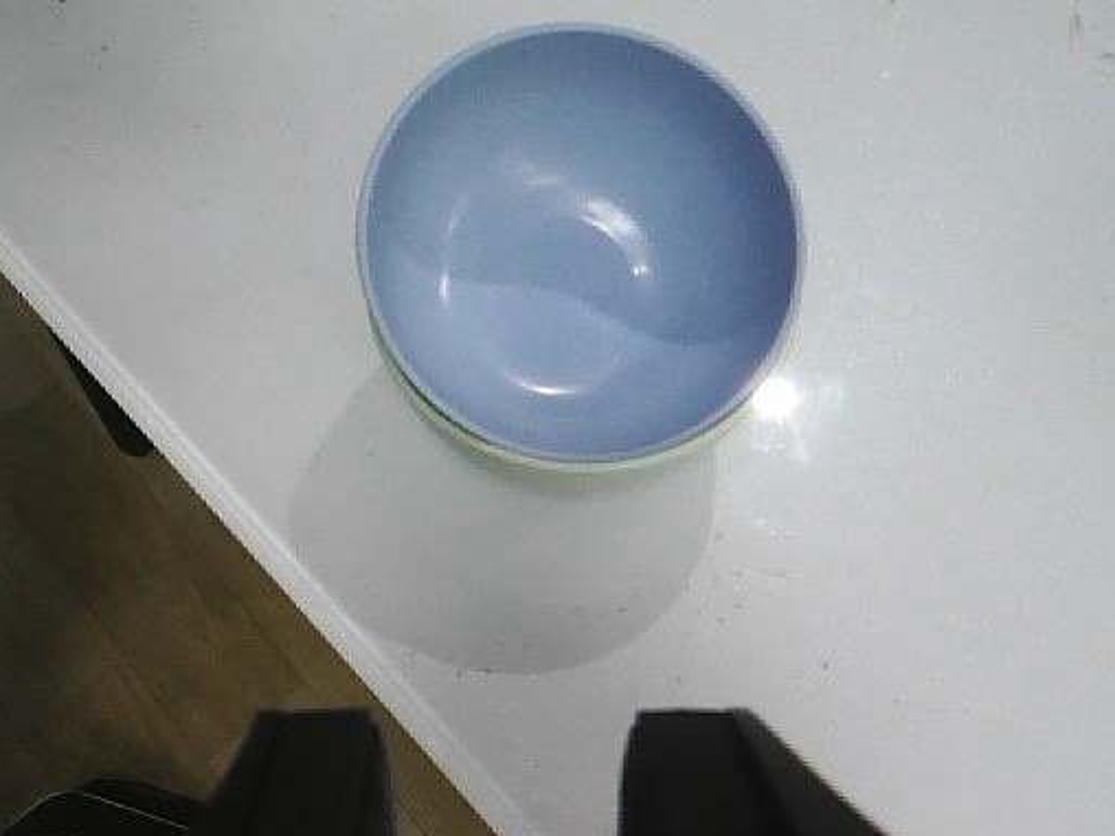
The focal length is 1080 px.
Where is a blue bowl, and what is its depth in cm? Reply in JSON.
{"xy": [578, 246], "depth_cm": 37.9}
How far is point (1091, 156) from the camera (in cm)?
42.9
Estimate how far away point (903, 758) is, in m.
0.334
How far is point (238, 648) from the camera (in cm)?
115.4
